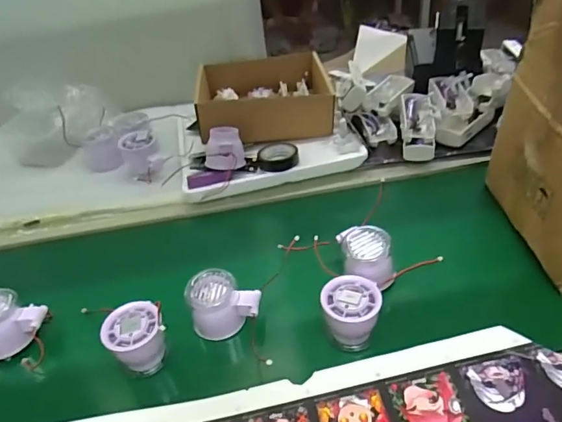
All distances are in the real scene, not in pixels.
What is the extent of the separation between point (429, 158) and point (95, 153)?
0.52 meters

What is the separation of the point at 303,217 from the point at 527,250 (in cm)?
36.6

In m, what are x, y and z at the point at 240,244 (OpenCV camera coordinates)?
(-0.071, 0.058, 0.797)

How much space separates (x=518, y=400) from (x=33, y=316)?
49.0cm

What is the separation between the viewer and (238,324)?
0.50 metres

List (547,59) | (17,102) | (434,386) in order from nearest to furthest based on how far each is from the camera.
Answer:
(434,386) < (547,59) < (17,102)

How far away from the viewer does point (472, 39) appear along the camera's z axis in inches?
27.82

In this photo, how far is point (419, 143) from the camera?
0.67 metres

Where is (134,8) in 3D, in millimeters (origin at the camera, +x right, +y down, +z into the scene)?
(-289, -399, 905)

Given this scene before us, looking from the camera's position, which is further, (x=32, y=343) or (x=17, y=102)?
(x=17, y=102)

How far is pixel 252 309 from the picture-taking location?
19.08 inches

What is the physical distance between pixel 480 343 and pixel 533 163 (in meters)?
0.21

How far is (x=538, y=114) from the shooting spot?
0.47 meters

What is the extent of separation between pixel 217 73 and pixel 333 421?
0.62m

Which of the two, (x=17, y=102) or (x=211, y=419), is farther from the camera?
(x=17, y=102)

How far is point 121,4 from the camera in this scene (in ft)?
2.93

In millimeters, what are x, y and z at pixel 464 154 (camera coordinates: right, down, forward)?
(274, -85, 683)

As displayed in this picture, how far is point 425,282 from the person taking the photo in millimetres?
558

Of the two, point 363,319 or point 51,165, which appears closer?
point 363,319

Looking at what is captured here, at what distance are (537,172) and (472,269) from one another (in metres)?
0.13

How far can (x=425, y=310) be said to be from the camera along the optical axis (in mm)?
560

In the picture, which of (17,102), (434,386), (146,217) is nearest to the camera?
(434,386)

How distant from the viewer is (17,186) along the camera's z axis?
32.00 inches
